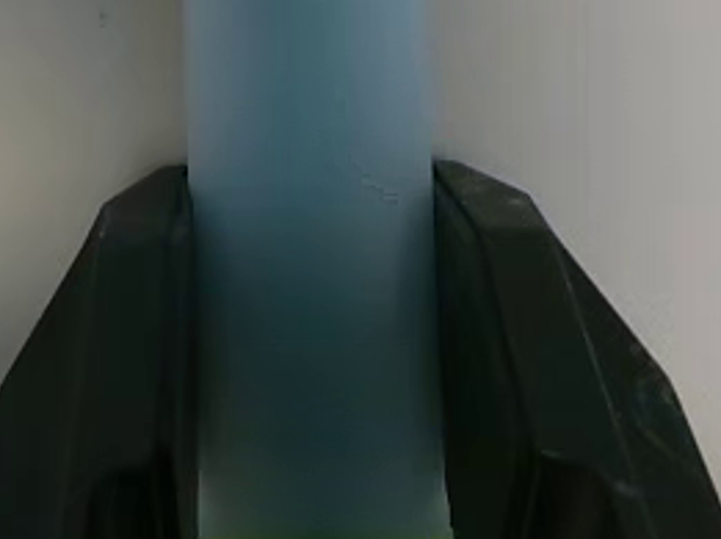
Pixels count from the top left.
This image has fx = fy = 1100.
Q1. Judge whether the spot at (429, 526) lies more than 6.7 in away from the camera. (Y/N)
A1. N.

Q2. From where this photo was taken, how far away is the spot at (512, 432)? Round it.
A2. 0.09 m.

